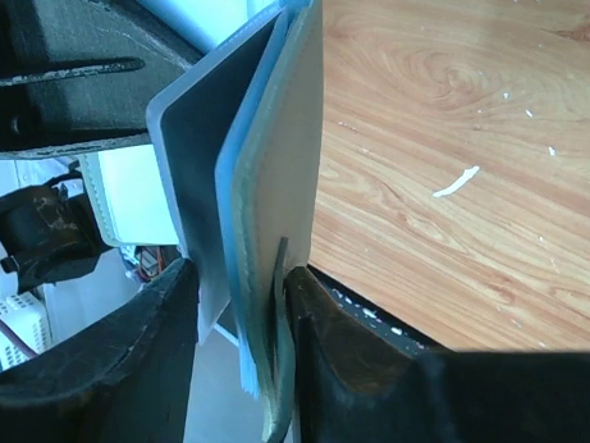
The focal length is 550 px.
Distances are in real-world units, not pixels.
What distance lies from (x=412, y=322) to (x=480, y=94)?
0.522ft

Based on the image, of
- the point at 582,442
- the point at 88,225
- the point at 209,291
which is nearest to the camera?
the point at 582,442

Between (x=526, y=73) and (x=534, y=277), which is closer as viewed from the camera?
(x=526, y=73)

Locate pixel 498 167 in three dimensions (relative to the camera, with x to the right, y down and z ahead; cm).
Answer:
(10.6, -2.9, 29.2)

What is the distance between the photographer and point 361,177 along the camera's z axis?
0.356 meters

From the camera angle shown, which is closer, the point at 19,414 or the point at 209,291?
the point at 19,414

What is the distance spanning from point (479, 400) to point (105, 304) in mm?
742

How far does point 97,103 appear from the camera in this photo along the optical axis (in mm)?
159

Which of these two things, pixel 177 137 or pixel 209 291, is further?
pixel 209 291

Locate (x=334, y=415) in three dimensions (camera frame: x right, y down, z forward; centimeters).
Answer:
(0.5, 2.3, 6.7)

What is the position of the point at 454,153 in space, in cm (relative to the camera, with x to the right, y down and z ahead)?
(8.8, -3.8, 30.7)

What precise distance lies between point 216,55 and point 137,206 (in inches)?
3.04

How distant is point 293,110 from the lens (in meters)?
0.132

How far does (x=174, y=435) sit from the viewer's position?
0.120 meters

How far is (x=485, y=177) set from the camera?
11.79 inches

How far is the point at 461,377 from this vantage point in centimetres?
3.5

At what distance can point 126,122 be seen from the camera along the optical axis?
0.161 m

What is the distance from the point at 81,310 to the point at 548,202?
68.7cm

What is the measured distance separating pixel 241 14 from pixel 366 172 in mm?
219

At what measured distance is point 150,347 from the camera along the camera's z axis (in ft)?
0.309

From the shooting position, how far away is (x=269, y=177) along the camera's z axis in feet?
0.382

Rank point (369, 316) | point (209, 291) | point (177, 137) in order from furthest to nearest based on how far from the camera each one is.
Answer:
point (369, 316) > point (209, 291) > point (177, 137)

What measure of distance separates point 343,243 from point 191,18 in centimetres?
25.9
